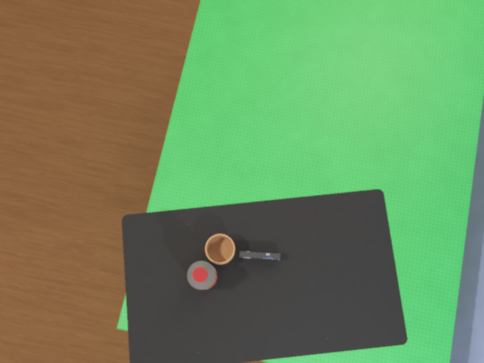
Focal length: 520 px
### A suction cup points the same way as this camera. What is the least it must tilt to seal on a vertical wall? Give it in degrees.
78°

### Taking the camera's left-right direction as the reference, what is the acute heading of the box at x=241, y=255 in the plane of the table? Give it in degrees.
4°

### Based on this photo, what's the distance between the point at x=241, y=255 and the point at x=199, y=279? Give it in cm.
13.4 cm

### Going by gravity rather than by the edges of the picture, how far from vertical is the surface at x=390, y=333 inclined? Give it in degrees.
90°

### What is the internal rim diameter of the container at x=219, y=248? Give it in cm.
5.8 cm

